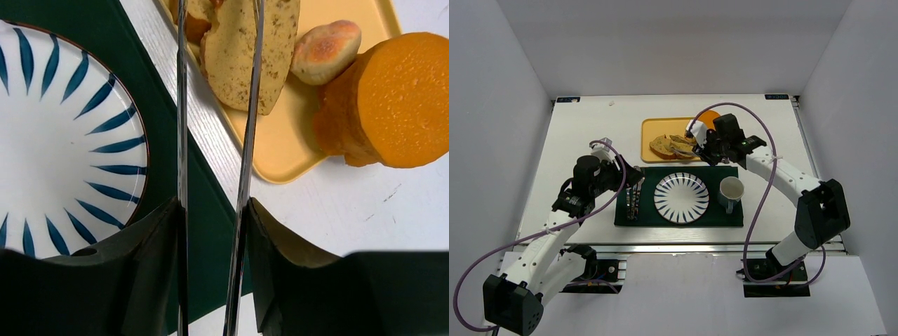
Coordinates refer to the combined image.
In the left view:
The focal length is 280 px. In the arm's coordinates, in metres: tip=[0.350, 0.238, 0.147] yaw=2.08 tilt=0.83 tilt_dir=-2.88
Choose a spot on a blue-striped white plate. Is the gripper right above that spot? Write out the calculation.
Blue-striped white plate: pixel (64, 140)
Where the gripper would land: (188, 179)
Offset right in the image ~ -0.103 m
Offset up in the image ~ 0.035 m
Image right, in the arm's axes = (cos(yaw), sin(yaw)) = (cos(2.08), sin(2.08)) = (-0.487, 0.873)
Image up, in the arm's axes = (-sin(yaw), cos(yaw)) = (-0.873, -0.487)
Move = offset right * image right + offset up * image up = -0.103 * (-0.487, 0.873) + 0.035 * (-0.873, -0.487) = (0.020, -0.107) m
New position = tip + move = (0.350, 0.238) + (0.020, -0.107) = (0.370, 0.131) m
Length of the move = sqrt(0.020**2 + (-0.107)**2) = 0.109 m
Lined up (within 0.02 m)? 0.109 >= 0.02, so no
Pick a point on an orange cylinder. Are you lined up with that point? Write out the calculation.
Orange cylinder: pixel (393, 105)
Where the gripper would land: (188, 179)
Offset right in the image ~ 0.155 m
Offset up in the image ~ 0.065 m
Image right, in the arm's axes = (cos(yaw), sin(yaw)) = (cos(2.08), sin(2.08)) = (-0.487, 0.873)
Image up, in the arm's axes = (-sin(yaw), cos(yaw)) = (-0.873, -0.487)
Move = offset right * image right + offset up * image up = 0.155 * (-0.487, 0.873) + 0.065 * (-0.873, -0.487) = (-0.132, 0.104) m
New position = tip + move = (0.350, 0.238) + (-0.132, 0.104) = (0.218, 0.342) m
Length of the move = sqrt((-0.132)**2 + 0.104**2) = 0.168 m
Lined up (within 0.02 m)? 0.168 >= 0.02, so no
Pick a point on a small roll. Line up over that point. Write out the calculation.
Small roll: pixel (326, 49)
Where the gripper would land: (188, 179)
Offset right in the image ~ 0.114 m
Offset up in the image ~ 0.114 m
Image right, in the arm's axes = (cos(yaw), sin(yaw)) = (cos(2.08), sin(2.08)) = (-0.487, 0.873)
Image up, in the arm's axes = (-sin(yaw), cos(yaw)) = (-0.873, -0.487)
Move = offset right * image right + offset up * image up = 0.114 * (-0.487, 0.873) + 0.114 * (-0.873, -0.487) = (-0.155, 0.044) m
New position = tip + move = (0.350, 0.238) + (-0.155, 0.044) = (0.195, 0.282) m
Length of the move = sqrt((-0.155)**2 + 0.044**2) = 0.161 m
Lined up before the move (within 0.02 m)? 0.161 >= 0.02, so no
